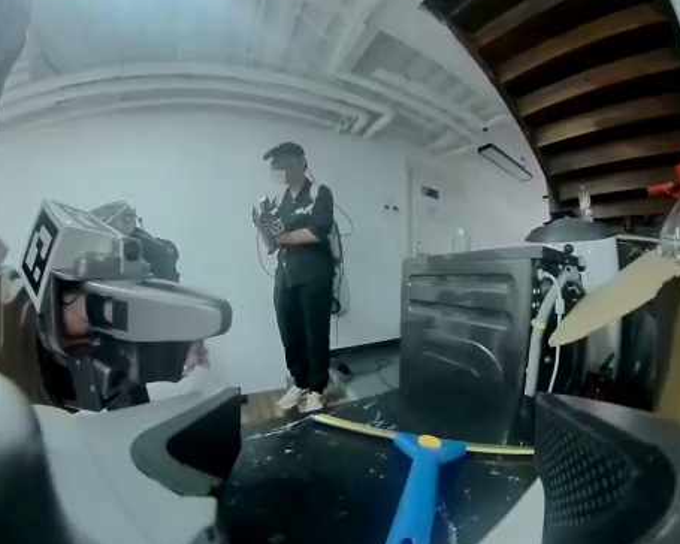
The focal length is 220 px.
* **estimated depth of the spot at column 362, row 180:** 7.2 feet
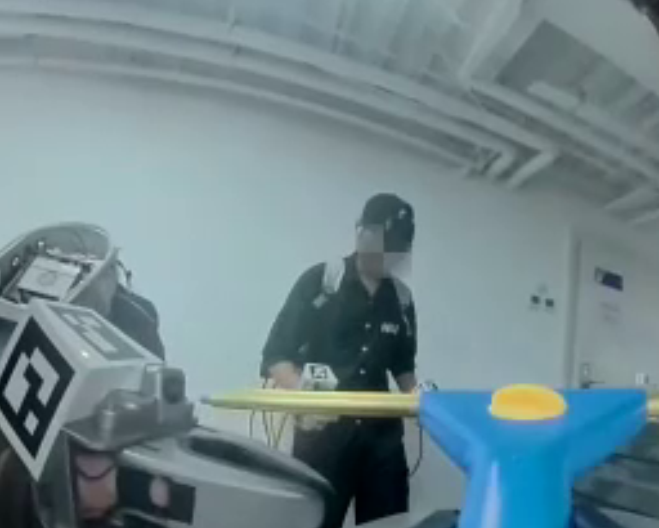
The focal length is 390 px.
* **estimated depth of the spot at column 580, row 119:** 5.6 feet
